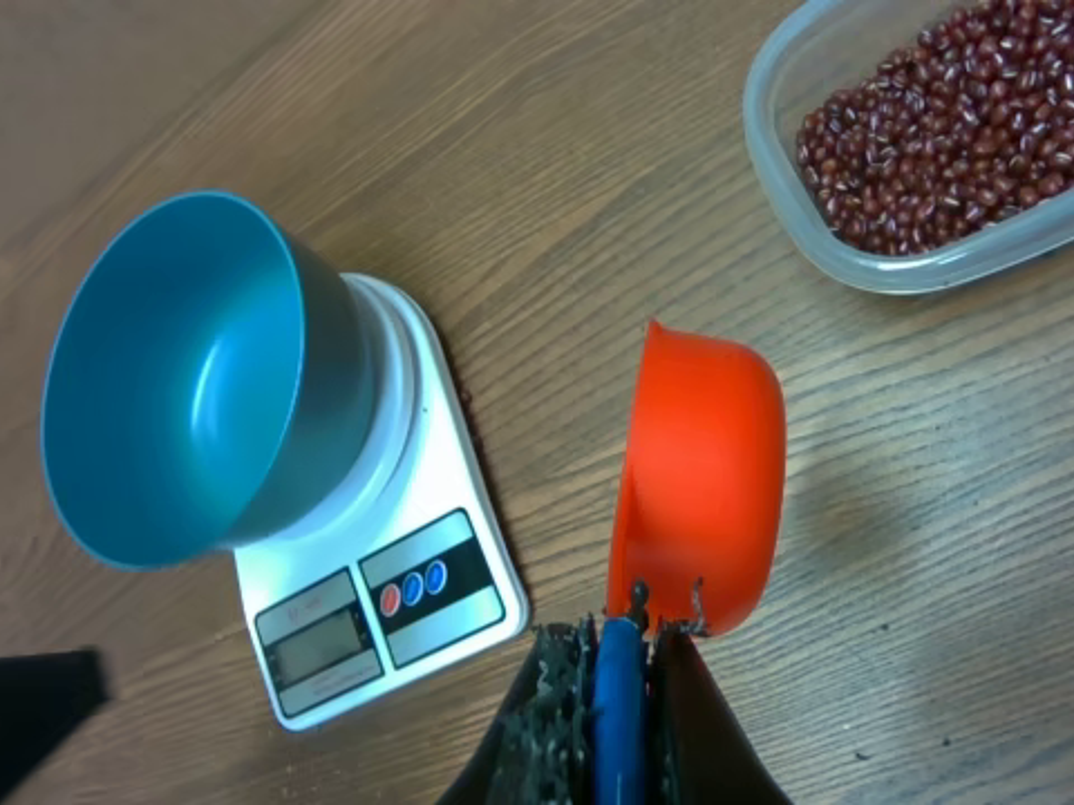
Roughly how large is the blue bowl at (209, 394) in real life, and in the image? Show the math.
True size: about 16.4 cm
Edges: (78, 540), (313, 255)
Size in pixels = sqrt((313 - 78)^2 + (540 - 255)^2) = 369 px
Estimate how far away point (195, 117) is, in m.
0.52
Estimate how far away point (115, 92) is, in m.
0.50
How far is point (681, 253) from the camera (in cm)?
34.2
